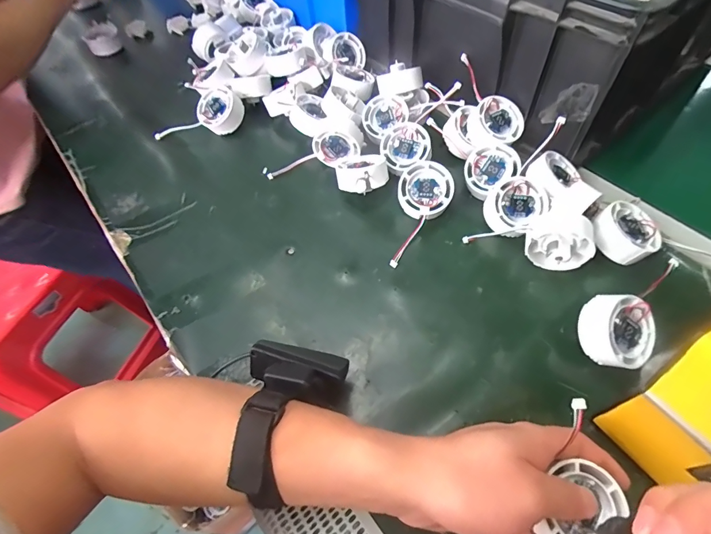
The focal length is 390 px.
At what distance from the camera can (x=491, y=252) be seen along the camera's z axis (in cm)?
39.5

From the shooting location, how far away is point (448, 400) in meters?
0.303

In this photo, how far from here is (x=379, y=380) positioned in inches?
12.73

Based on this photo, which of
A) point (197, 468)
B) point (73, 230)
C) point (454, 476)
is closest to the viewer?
point (454, 476)

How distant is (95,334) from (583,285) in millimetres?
1575

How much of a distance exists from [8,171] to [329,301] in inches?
24.91

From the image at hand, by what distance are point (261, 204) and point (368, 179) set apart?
0.123 metres

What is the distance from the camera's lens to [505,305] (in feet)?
1.160

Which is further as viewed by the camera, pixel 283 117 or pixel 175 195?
pixel 283 117

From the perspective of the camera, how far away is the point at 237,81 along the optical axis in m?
0.527

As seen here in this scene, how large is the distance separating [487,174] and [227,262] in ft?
0.921

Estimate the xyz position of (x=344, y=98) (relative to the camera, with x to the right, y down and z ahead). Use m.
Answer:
(-0.013, -0.204, 0.478)

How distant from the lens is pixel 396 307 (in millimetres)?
361

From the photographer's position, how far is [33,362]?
0.768m

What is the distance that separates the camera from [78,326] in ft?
4.438

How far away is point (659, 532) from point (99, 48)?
0.878 m

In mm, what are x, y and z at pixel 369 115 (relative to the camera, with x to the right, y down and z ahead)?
(17, -180, 470)

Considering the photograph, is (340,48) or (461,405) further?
(340,48)

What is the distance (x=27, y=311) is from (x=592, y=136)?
3.149 ft

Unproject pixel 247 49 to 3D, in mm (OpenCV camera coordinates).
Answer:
(-146, -292, 530)

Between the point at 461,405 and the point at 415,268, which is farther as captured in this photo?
the point at 415,268

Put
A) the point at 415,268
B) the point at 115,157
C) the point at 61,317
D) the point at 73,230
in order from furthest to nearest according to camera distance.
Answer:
1. the point at 61,317
2. the point at 73,230
3. the point at 115,157
4. the point at 415,268

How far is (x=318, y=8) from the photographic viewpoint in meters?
0.570
